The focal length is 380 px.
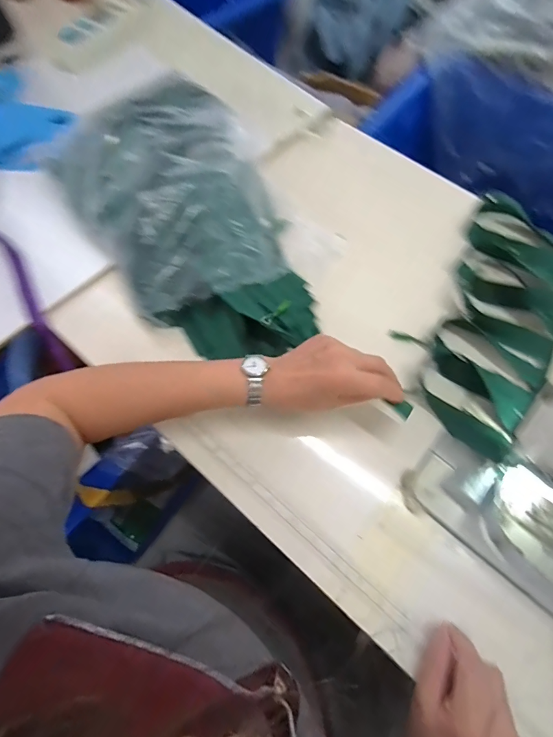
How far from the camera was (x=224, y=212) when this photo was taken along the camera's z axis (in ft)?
1.42

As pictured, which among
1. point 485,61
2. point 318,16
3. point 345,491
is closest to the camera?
point 345,491

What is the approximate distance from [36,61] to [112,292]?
443mm

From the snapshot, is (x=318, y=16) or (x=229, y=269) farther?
(x=318, y=16)

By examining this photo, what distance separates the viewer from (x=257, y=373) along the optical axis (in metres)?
0.36

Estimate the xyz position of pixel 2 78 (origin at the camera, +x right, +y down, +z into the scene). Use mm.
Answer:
(-407, -430, 560)

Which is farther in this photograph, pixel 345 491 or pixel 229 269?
pixel 229 269

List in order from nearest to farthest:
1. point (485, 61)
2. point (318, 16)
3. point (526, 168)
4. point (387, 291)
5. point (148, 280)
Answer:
point (148, 280), point (387, 291), point (485, 61), point (526, 168), point (318, 16)

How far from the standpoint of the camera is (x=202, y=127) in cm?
51.6

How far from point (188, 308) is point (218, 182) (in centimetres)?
15.4

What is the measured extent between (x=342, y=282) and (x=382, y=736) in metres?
0.54

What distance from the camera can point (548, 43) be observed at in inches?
30.13

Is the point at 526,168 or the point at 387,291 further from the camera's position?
the point at 526,168

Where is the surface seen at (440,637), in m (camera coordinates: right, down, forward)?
(0.137, 0.225, 0.316)

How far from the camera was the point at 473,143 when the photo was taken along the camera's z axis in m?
0.93

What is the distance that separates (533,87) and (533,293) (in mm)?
638

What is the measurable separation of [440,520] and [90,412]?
1.127ft

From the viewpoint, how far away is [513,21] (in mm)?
814

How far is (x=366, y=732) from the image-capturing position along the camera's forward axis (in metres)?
0.45

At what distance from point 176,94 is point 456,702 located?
27.80 inches

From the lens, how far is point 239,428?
0.41 m

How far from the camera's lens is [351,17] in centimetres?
107.9

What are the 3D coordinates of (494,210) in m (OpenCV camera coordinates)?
(0.288, -0.209, 0.499)
